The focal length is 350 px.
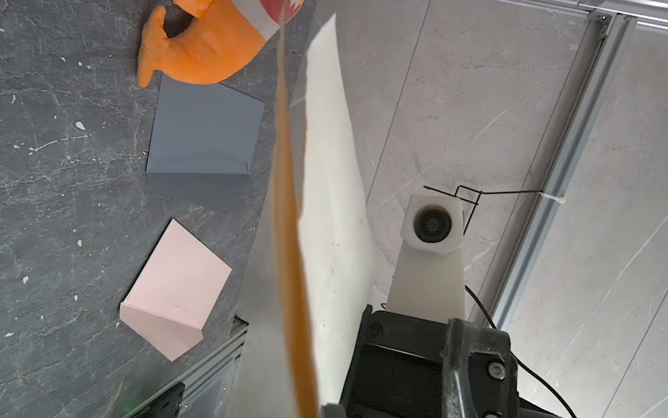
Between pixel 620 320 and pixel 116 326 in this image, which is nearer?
pixel 116 326

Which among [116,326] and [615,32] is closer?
[116,326]

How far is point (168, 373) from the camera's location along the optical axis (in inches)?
21.40

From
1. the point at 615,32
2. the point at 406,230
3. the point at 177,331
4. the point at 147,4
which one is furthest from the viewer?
the point at 615,32

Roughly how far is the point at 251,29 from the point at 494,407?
37.4cm

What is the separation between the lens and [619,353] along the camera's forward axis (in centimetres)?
60.0

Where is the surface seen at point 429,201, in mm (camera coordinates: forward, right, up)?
(215, 57, 4)

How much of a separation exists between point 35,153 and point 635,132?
78.3 cm

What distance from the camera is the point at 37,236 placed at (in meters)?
0.287

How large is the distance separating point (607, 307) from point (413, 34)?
1.836ft

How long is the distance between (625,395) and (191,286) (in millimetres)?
741

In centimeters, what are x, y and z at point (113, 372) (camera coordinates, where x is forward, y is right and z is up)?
(42.2, -28.0, -19.5)

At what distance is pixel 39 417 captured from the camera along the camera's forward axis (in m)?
0.337

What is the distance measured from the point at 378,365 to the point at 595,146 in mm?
603

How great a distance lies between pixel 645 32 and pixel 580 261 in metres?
0.345

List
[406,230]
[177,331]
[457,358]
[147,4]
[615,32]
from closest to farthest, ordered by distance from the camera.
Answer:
[457,358], [406,230], [147,4], [177,331], [615,32]

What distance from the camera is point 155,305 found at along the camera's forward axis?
457 mm

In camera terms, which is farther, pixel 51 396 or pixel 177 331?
pixel 177 331

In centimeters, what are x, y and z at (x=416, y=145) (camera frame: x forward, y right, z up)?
(68.2, 15.4, 11.2)

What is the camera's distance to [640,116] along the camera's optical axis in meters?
0.582

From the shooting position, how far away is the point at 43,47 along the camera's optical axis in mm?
255

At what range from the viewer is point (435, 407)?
6.74 inches

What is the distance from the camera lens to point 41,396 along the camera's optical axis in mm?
332
